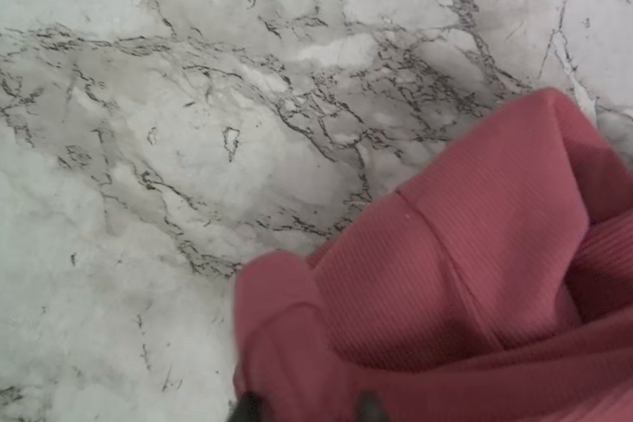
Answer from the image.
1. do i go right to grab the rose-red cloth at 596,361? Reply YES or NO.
YES.
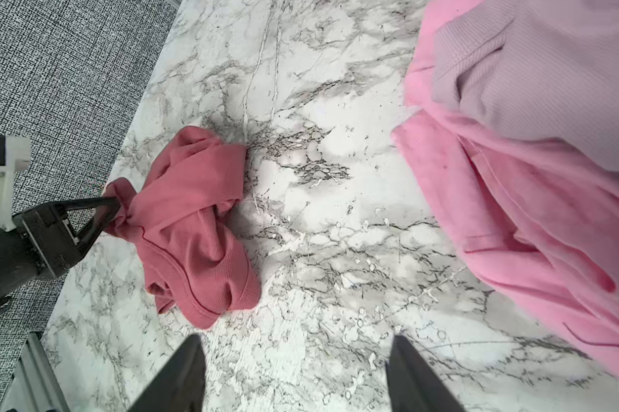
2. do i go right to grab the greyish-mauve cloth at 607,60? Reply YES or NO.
YES.
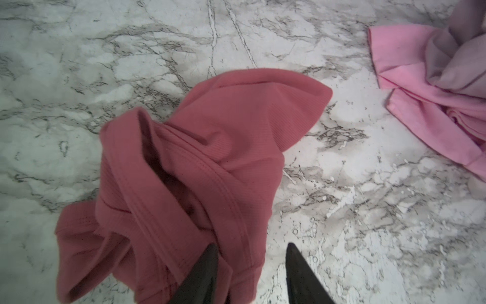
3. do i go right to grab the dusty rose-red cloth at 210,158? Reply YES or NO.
NO.
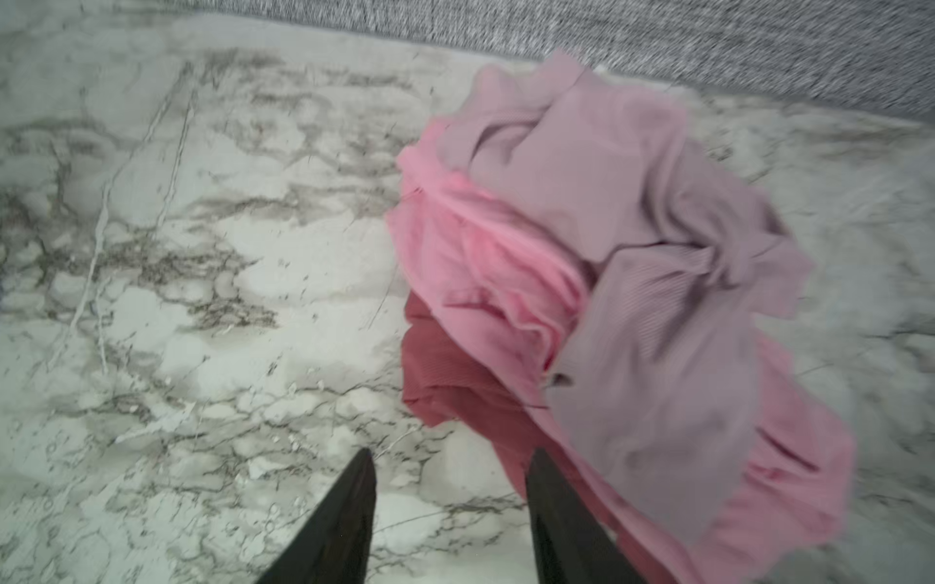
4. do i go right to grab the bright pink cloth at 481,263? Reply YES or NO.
YES.
